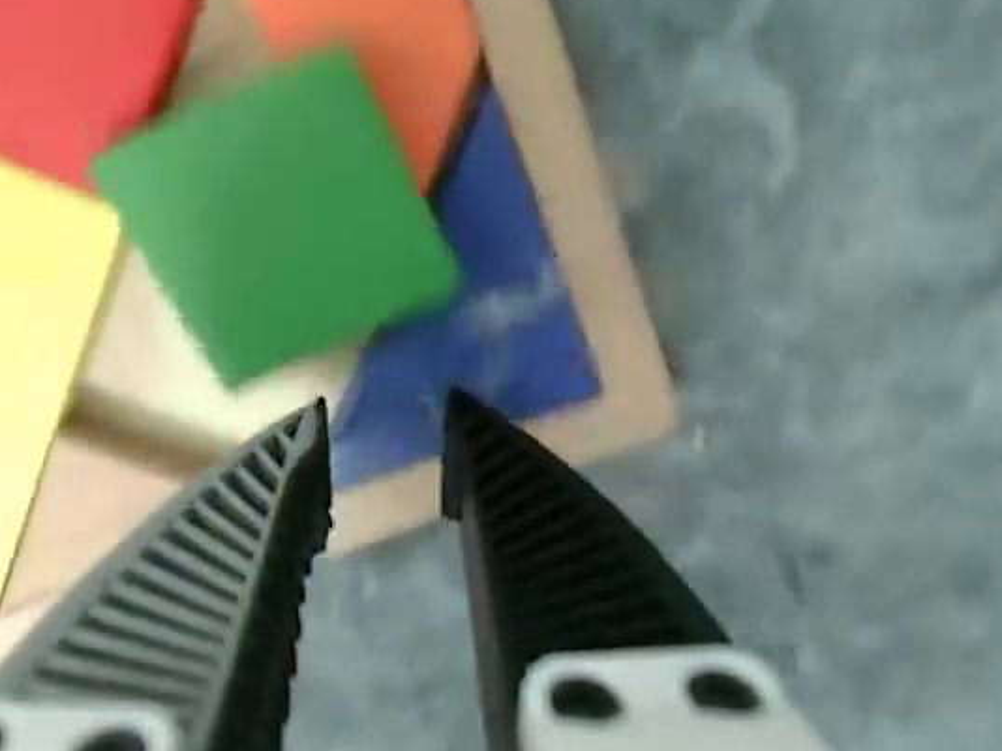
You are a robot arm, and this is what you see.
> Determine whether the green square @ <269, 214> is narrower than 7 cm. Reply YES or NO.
YES.
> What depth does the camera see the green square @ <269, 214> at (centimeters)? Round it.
I'd estimate 11 cm.
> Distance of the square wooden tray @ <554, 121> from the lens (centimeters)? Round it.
Somewhere near 11 cm.
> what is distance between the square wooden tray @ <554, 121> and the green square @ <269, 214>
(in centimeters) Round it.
About 4 cm, straight-line.
